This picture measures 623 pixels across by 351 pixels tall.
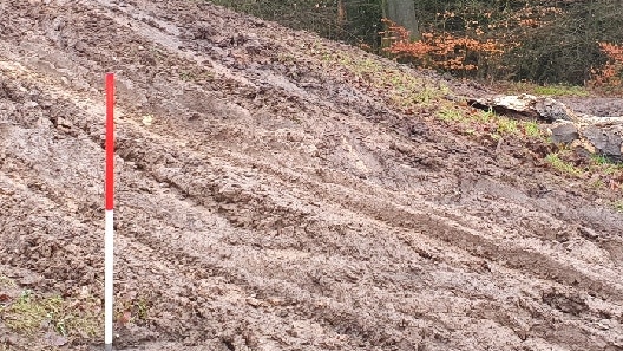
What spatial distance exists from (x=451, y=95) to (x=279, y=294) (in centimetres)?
678

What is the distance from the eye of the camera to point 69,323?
506cm

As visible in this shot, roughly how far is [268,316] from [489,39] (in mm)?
16694

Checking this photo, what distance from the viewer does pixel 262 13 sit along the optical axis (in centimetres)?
2019

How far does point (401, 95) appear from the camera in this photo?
36.6ft

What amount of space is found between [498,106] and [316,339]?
679cm

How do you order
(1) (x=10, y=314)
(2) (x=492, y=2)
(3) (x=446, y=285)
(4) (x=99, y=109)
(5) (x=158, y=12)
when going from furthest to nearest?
(2) (x=492, y=2) > (5) (x=158, y=12) > (4) (x=99, y=109) > (3) (x=446, y=285) > (1) (x=10, y=314)

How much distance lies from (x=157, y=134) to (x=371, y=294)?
3.02 metres

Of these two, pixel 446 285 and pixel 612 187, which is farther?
pixel 612 187

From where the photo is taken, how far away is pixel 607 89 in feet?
72.6

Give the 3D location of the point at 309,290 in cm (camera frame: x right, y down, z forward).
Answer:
(0, 69, 572)

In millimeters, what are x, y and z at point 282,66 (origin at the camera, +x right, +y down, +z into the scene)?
(-331, -1262, 10735)

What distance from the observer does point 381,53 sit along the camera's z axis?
63.1ft

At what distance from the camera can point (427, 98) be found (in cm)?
1128

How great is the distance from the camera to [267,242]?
628cm

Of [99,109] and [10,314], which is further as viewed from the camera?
[99,109]

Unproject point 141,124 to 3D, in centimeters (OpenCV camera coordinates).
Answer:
(-146, -45, 811)

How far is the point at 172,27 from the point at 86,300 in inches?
241

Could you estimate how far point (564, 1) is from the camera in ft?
73.3

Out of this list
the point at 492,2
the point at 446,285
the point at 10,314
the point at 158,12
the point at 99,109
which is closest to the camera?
the point at 10,314

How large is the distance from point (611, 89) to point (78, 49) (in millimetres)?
15968

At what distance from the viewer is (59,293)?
535 centimetres

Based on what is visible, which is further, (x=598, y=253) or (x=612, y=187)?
(x=612, y=187)
